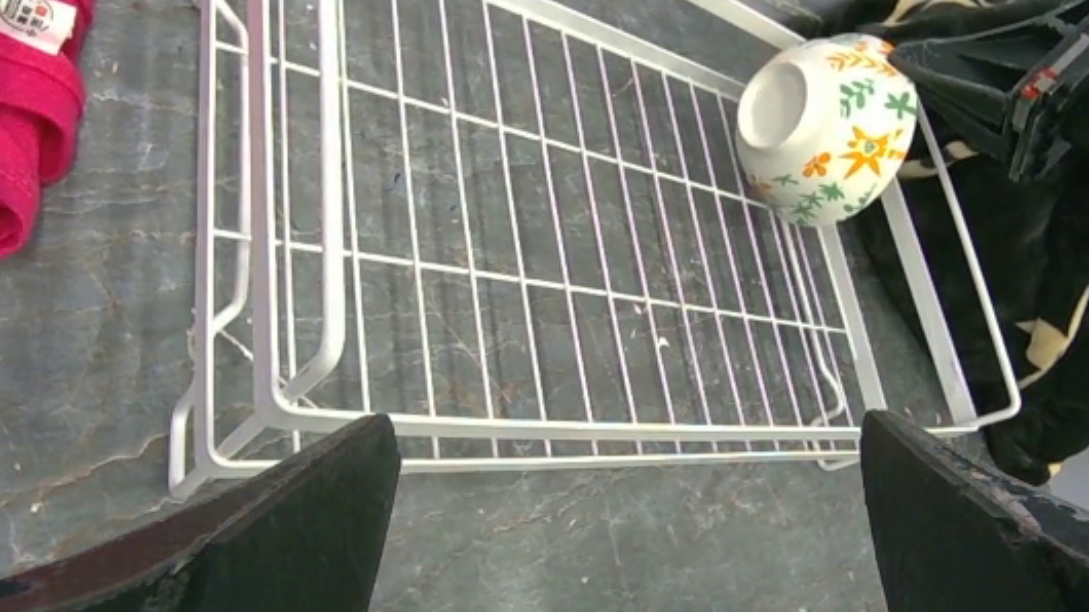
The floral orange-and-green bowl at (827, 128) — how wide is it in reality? around 11.0 cm
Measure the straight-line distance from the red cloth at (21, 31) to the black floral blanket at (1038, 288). around 62.3 cm
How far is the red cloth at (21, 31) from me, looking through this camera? around 27.7 cm
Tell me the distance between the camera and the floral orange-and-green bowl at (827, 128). around 46.6 cm
